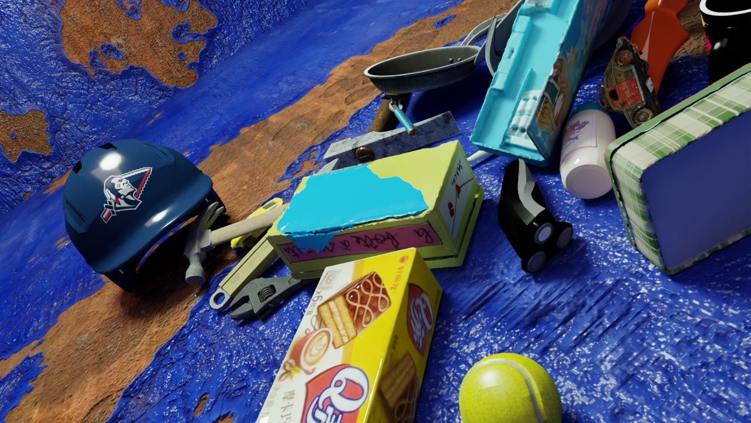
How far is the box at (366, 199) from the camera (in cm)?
60.4
